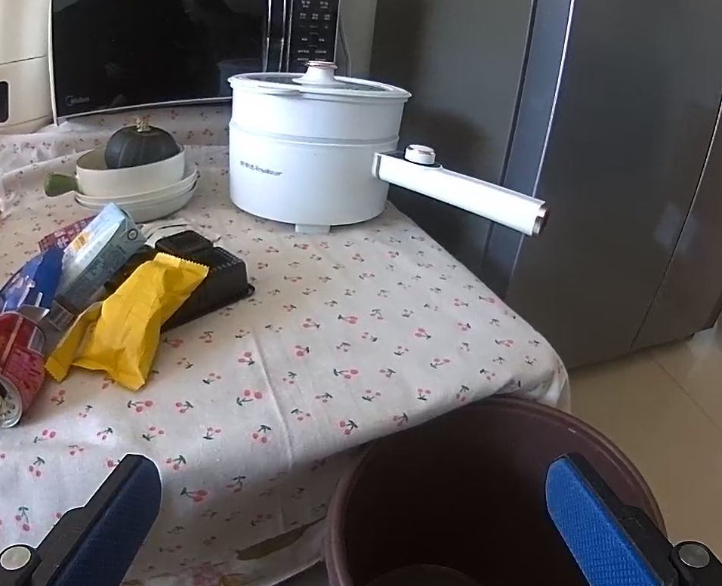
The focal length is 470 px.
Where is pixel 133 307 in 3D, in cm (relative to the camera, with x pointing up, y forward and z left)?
(-0.9, 32.4, 17.3)

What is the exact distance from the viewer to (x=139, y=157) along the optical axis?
519 mm

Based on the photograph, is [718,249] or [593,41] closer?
[593,41]

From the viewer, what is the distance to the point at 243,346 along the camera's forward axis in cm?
35.5

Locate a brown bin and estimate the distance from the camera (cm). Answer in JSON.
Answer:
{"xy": [473, 550], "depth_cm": 45.6}

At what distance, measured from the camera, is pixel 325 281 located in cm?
46.6

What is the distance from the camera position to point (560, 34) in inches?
17.71

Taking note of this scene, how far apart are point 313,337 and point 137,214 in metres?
0.302

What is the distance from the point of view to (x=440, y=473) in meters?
0.399

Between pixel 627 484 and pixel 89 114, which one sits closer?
pixel 627 484

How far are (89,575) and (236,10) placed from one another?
2.363ft

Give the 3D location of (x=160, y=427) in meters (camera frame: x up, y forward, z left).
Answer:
(-0.086, 0.273, 0.130)

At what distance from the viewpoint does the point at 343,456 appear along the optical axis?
30.5cm

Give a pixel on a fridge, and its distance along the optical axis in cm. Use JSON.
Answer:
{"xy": [617, 59], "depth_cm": 47.3}

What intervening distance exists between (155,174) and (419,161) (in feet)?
1.038

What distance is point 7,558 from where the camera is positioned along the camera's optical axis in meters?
0.055

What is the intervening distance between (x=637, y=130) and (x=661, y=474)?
1.867 ft

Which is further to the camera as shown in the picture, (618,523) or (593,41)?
(593,41)

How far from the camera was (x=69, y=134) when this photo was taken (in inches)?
24.21
